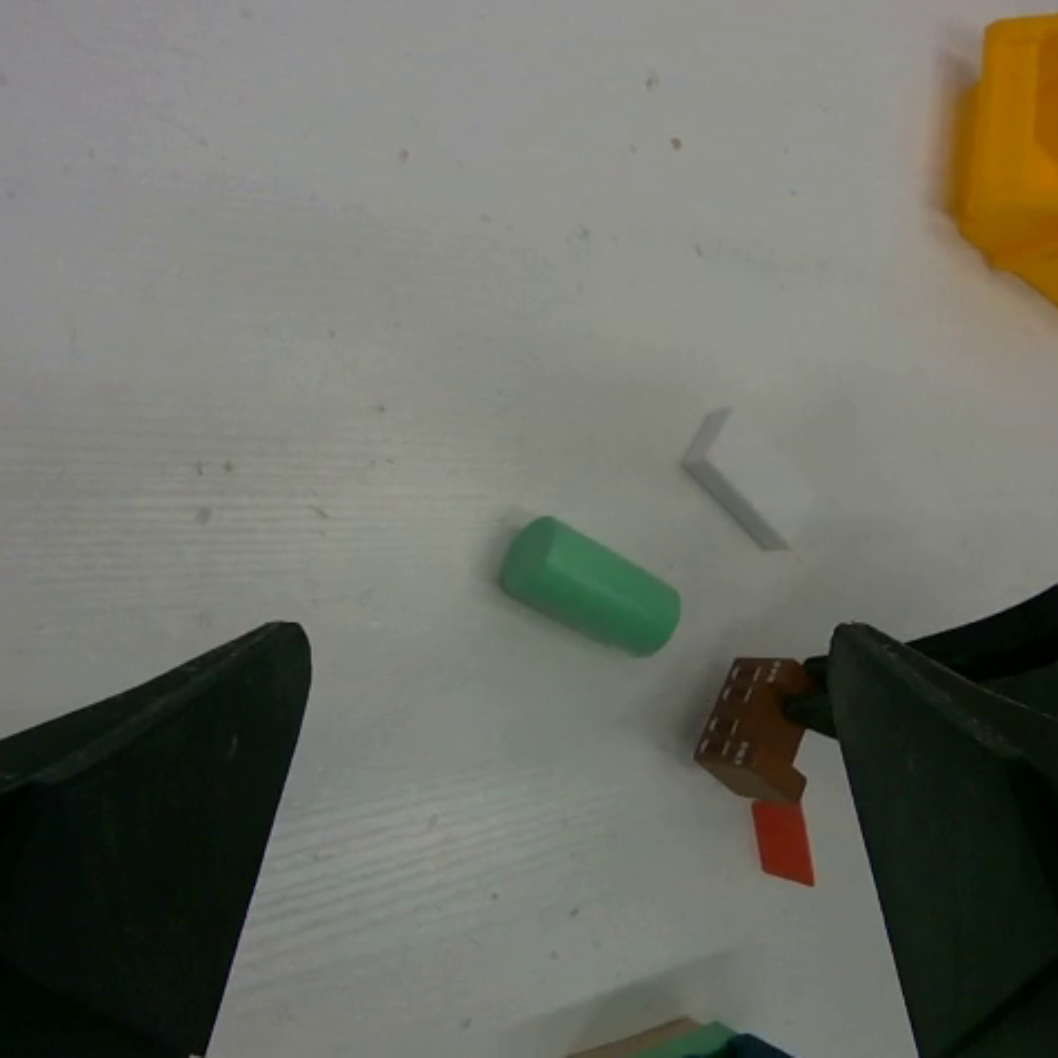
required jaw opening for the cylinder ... 3.1cm
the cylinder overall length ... 6.6cm
